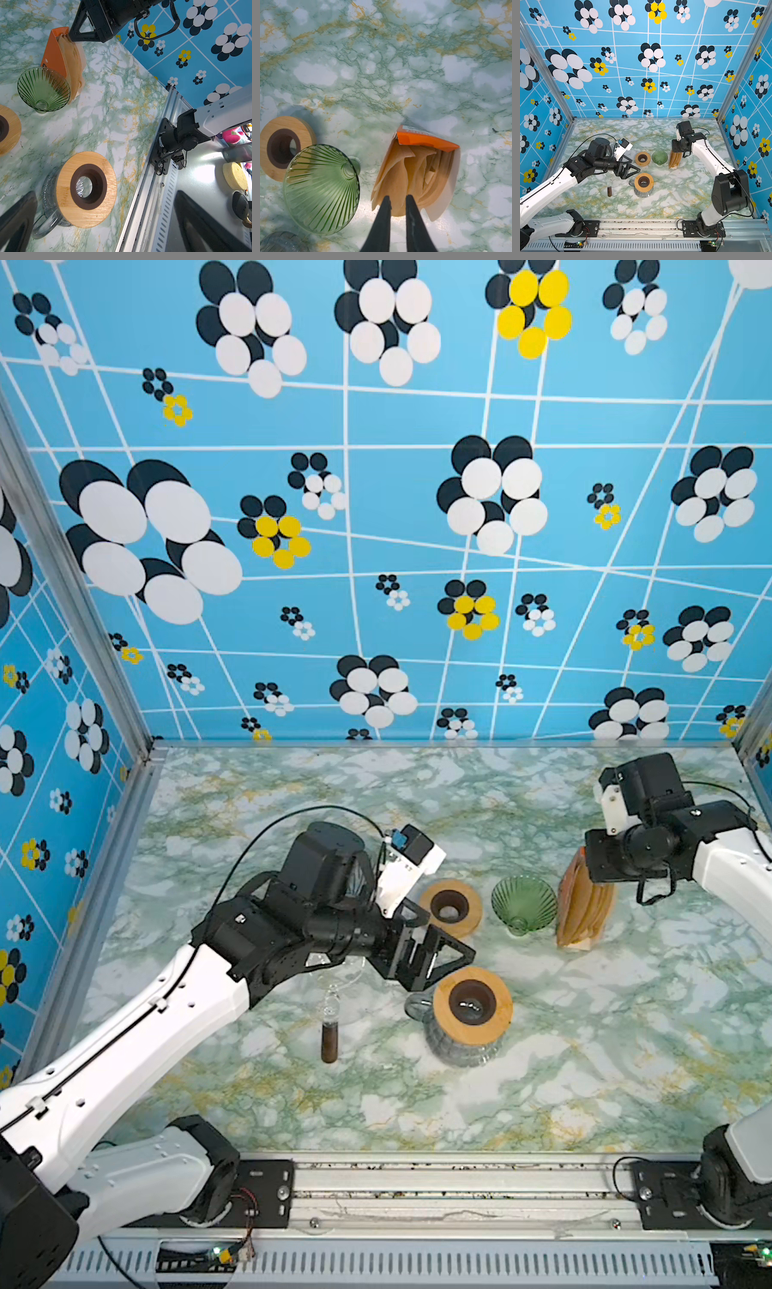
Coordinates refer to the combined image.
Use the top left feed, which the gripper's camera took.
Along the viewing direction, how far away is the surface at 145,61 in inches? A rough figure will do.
27 inches
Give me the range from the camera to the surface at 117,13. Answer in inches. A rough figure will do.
8 inches
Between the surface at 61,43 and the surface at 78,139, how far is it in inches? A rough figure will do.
8 inches
